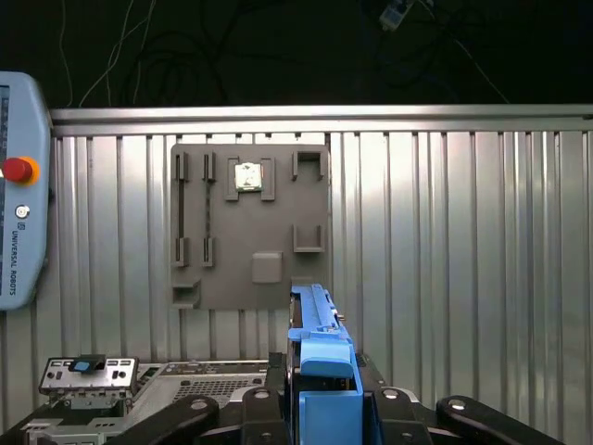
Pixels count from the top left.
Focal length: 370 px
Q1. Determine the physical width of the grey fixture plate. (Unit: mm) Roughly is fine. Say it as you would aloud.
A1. Two hundred seven millimetres

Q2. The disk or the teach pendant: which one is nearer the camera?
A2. The disk

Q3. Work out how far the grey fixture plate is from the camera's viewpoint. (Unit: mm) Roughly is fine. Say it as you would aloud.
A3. Four hundred eighty-four millimetres

